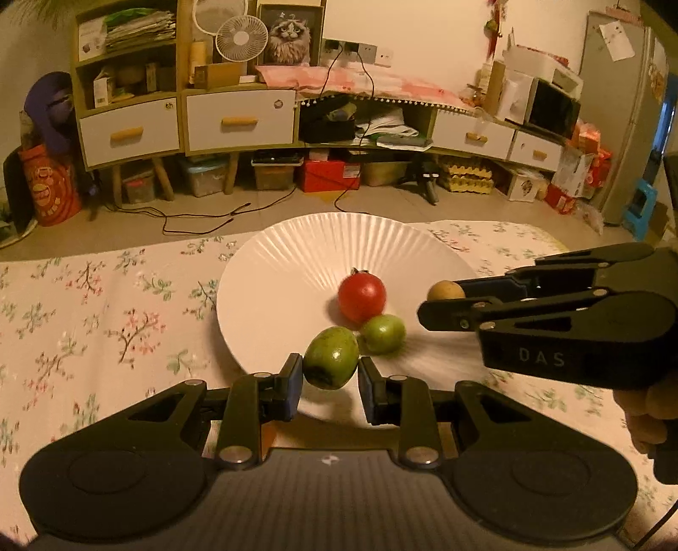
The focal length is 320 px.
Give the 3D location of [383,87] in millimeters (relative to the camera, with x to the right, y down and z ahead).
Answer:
(197, -736, 962)

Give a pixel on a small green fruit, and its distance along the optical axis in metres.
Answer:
(382, 334), 0.217 metres

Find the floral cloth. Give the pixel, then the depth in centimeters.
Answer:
[106, 330], 21.5 centimeters

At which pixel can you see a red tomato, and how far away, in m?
(362, 296), 0.235 m

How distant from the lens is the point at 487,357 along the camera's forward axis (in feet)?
0.366

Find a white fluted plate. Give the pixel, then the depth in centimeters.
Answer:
[297,254], 27.4 centimeters

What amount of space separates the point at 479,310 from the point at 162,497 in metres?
0.138

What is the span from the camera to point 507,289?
6.42 inches

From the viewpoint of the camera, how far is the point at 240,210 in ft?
3.362

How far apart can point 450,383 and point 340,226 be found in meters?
0.178

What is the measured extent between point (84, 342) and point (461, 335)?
30.6cm

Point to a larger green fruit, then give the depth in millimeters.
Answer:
[332, 357], 145 millimeters

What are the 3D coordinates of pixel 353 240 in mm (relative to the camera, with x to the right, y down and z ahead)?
(23, -47, 296)

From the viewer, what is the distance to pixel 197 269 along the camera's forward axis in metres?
0.282

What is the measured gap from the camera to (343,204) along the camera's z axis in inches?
43.83

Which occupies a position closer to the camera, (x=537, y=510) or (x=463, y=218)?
(x=537, y=510)

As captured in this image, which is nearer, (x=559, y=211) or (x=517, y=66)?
(x=517, y=66)

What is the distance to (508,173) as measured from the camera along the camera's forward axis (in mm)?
1339

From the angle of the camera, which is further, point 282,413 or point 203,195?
point 203,195

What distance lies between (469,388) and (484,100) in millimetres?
1528

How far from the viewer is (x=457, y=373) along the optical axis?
190 mm

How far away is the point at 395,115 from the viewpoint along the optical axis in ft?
3.542
